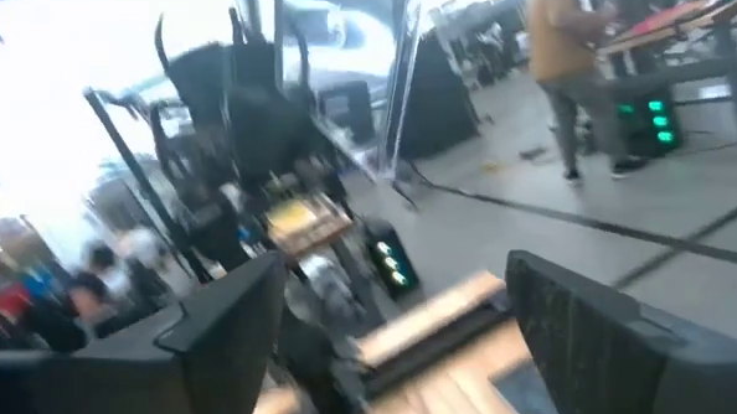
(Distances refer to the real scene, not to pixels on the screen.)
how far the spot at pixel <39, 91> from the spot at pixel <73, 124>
Roughly 0.38m.
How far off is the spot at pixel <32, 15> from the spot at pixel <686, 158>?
Roughly 5.12m in a straight line.
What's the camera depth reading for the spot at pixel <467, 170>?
Roughly 4.55m from the viewpoint.
